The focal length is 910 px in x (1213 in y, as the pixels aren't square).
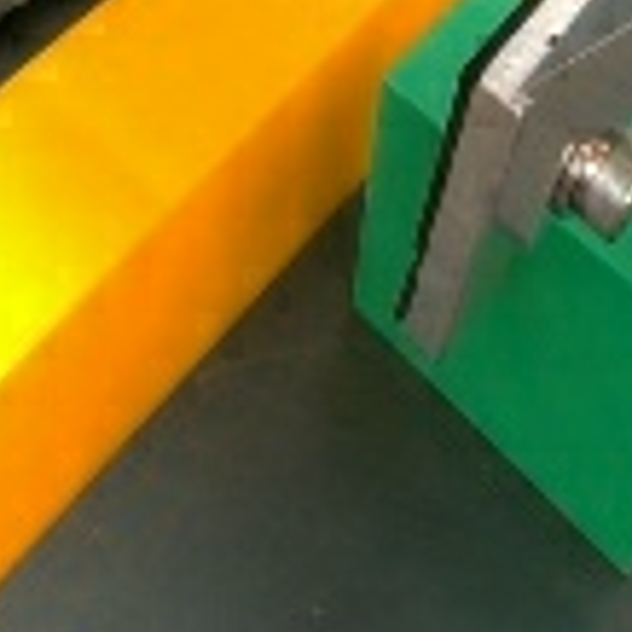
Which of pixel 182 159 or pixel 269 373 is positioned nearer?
pixel 182 159

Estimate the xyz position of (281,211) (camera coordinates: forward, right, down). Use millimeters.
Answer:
(171, -7, -15)

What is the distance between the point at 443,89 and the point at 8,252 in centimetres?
6.9

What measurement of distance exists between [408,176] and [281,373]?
40 mm

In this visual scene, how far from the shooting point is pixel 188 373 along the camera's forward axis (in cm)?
17.0

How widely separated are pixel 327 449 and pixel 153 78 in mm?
58

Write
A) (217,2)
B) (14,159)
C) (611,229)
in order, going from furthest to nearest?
(217,2) → (14,159) → (611,229)

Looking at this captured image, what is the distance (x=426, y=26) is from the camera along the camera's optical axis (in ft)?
0.612

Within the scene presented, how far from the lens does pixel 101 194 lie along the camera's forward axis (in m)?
0.140

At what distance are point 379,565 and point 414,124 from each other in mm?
55

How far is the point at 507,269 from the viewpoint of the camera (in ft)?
0.468

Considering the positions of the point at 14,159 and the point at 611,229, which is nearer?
the point at 611,229

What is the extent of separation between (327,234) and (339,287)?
0.033 ft

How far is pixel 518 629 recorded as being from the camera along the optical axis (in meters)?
0.154

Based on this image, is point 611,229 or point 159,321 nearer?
point 611,229

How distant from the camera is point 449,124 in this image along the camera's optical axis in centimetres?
12.6

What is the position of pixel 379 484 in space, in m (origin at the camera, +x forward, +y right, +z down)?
(0.163, 0.011, 0.022)

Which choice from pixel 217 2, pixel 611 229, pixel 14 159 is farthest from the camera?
pixel 217 2

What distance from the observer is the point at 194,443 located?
163 millimetres

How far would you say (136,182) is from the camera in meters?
0.142

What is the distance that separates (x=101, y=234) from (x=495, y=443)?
0.076 m

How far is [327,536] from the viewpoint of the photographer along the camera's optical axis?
0.517 feet

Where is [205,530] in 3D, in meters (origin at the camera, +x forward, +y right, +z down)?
(0.156, -0.019, 0.028)
